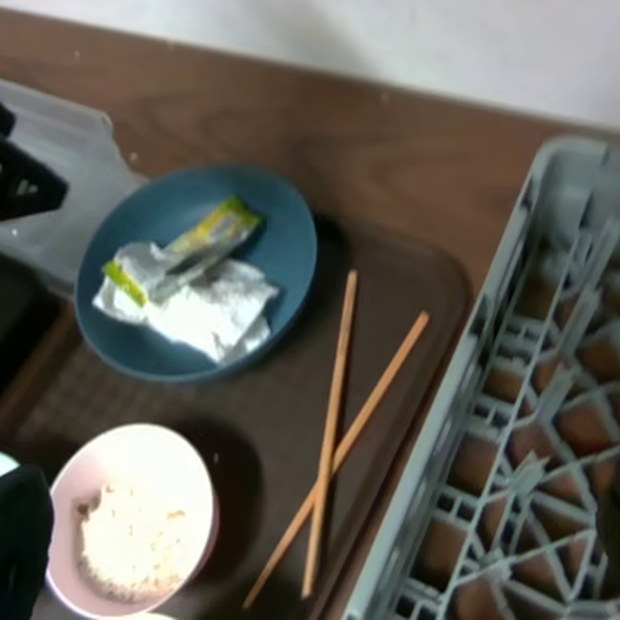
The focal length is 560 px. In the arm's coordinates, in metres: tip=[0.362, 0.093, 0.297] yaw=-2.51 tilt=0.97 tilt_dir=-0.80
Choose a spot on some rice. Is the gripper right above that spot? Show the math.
Rice: pixel (133, 536)
Spot straight below the gripper: (407, 597)
Offset right in the picture ≈ -0.185 m
Offset up in the picture ≈ 0.037 m
Picture right, in the arm's axes = (cos(yaw), sin(yaw)) = (cos(-2.51), sin(-2.51)) = (-0.807, -0.590)
Picture up, in the arm's axes = (-sin(yaw), cos(yaw)) = (0.590, -0.807)
Move = offset right × picture right + offset up × picture up = -0.185 × (-0.807, -0.590) + 0.037 × (0.590, -0.807) = (0.171, 0.079) m
New position = tip + move = (0.362, 0.093) + (0.171, 0.079) = (0.533, 0.172) m
Length of the move = √(0.171² + 0.079²) = 0.188 m
Lined up (within 0.02 m)? 0.188 ≥ 0.02, so no
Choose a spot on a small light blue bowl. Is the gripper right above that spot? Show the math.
Small light blue bowl: pixel (171, 204)
Spot straight below the gripper: (407, 597)
Offset right in the picture ≈ -0.186 m
Offset up in the picture ≈ 0.312 m
Picture right, in the arm's axes = (cos(yaw), sin(yaw)) = (cos(-2.51), sin(-2.51)) = (-0.807, -0.590)
Picture up, in the arm's axes = (-sin(yaw), cos(yaw)) = (0.590, -0.807)
Move = offset right × picture right + offset up × picture up = -0.186 × (-0.807, -0.590) + 0.312 × (0.590, -0.807) = (0.334, -0.142) m
New position = tip + move = (0.362, 0.093) + (0.334, -0.142) = (0.696, -0.049) m
Length of the move = √(0.334² + (-0.142)²) = 0.363 m
Lined up (within 0.02 m)? 0.363 ≥ 0.02, so no
